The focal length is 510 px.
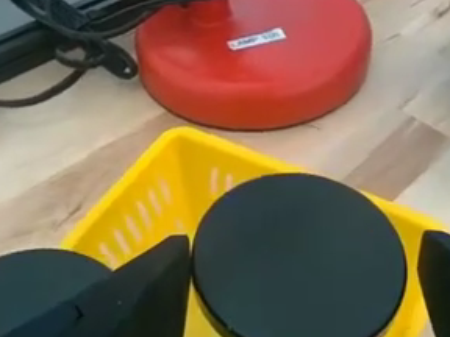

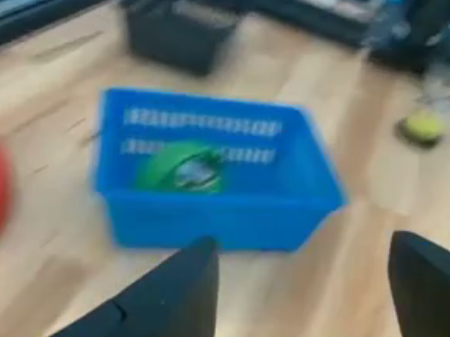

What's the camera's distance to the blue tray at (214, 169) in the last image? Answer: About 384 millimeters.
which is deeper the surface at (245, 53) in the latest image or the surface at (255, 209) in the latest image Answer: The surface at (245, 53) in the latest image.
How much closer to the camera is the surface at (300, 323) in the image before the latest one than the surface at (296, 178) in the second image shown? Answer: 294 millimeters.
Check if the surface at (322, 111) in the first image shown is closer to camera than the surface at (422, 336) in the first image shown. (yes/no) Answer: No.
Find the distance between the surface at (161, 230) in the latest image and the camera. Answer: About 311 millimeters.
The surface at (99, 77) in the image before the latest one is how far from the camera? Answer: About 324 millimeters.
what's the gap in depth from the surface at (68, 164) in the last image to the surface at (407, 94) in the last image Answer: About 206 millimeters.
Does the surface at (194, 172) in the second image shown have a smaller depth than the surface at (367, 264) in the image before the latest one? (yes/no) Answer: No.
